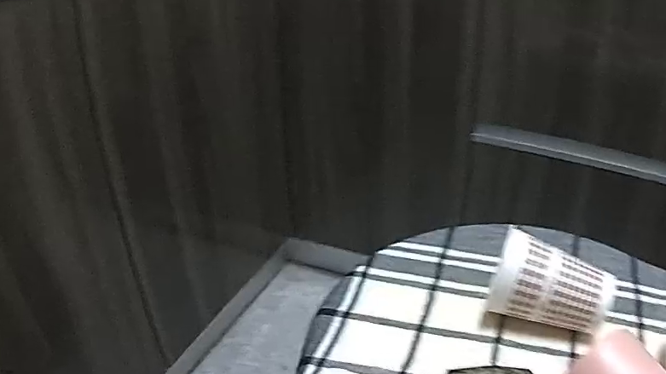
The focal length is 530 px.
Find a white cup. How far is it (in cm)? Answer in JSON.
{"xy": [541, 282], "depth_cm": 37.5}
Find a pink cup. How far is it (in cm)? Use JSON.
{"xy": [616, 359], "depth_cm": 28.4}
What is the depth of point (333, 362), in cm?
37.8
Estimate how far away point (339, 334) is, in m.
0.403
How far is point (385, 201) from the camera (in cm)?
104.0
